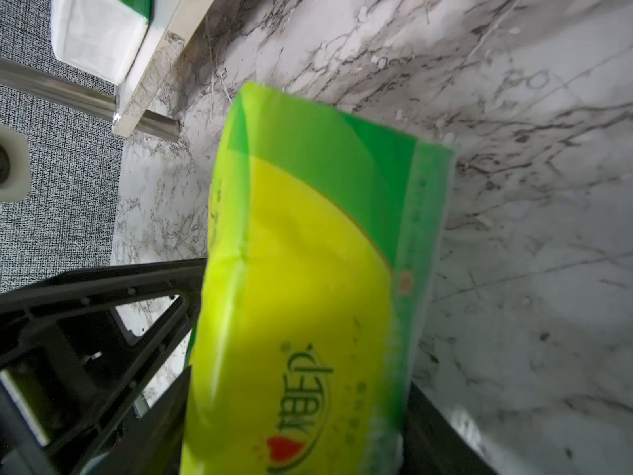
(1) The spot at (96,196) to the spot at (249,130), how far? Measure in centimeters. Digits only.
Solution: 70.7
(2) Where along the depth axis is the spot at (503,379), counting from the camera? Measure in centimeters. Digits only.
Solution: 9.9
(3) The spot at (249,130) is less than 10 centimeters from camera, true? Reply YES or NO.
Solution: YES
